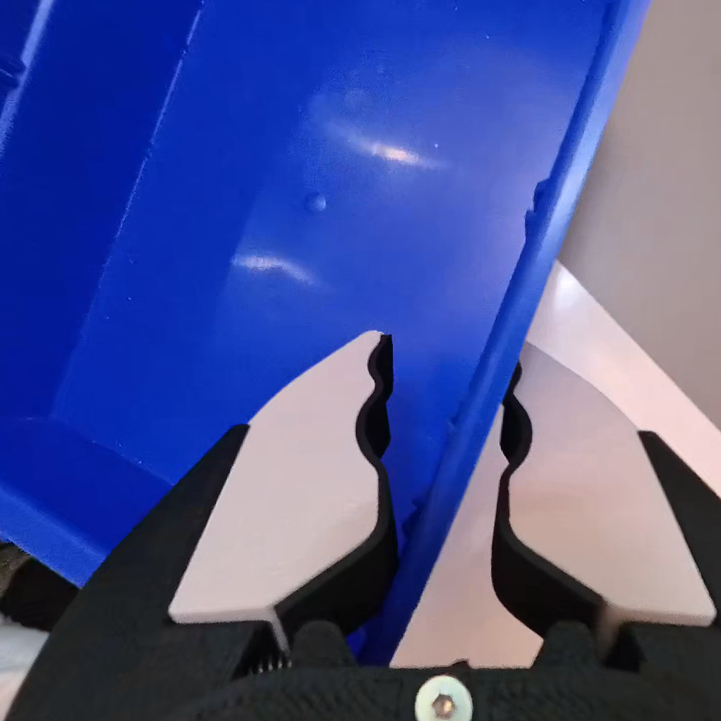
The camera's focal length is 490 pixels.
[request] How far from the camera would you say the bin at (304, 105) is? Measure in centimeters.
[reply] 20.3 cm
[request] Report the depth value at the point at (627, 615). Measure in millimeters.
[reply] 56 mm
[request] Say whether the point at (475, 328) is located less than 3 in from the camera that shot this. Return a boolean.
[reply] False
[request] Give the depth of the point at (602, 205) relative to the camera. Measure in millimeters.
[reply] 236 mm
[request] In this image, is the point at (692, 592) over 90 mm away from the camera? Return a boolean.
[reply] False
